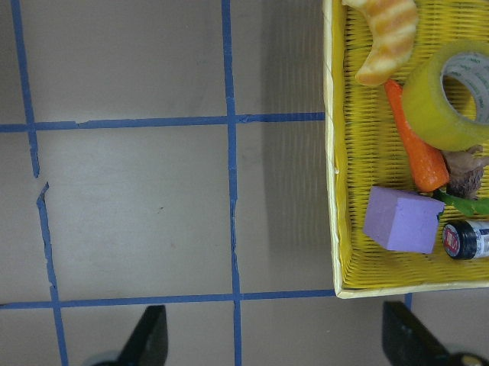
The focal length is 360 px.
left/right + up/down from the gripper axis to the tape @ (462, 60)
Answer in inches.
right: 8.6, up: 6.6
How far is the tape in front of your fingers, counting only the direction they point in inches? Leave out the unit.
9.5
